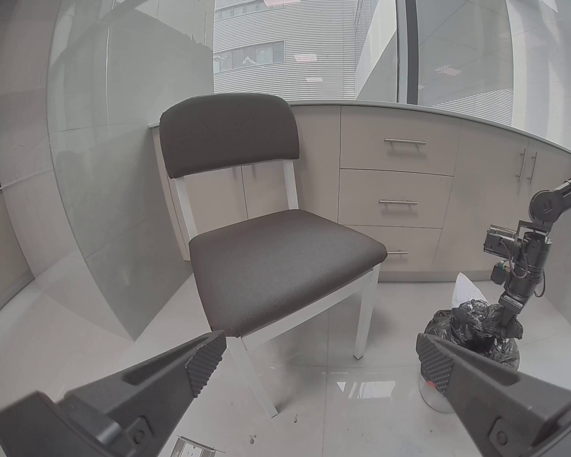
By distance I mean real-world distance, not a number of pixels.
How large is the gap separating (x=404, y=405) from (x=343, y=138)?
2.895 feet

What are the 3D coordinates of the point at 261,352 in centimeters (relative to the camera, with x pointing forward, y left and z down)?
(66.8, 9.8, 43.9)

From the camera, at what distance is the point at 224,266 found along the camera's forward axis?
0.390 meters

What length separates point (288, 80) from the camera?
105.9 cm

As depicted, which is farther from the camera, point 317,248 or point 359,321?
point 359,321

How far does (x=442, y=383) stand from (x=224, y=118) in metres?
0.613

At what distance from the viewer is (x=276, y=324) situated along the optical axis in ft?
1.049

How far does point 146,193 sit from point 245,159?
20.99 inches

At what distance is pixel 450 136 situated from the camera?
1.823 feet

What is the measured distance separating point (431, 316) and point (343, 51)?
1.443 meters

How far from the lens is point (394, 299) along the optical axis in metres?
0.823

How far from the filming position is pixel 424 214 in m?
0.702

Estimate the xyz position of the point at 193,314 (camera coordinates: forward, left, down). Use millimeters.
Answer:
(848, 418, 375)

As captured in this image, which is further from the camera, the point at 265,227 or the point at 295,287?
the point at 265,227

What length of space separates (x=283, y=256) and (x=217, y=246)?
0.171m

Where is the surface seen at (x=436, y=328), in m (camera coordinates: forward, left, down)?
(0.400, -0.377, 0.257)

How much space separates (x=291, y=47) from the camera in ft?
3.173

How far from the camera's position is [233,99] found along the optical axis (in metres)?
0.502

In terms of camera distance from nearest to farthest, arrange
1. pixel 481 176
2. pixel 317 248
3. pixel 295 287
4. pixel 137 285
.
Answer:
pixel 295 287 → pixel 317 248 → pixel 481 176 → pixel 137 285

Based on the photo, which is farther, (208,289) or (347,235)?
(347,235)

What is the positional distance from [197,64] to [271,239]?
3.842 ft

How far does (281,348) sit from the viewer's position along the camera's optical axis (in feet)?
2.209

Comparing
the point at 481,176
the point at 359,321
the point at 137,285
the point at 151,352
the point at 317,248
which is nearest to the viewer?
the point at 317,248
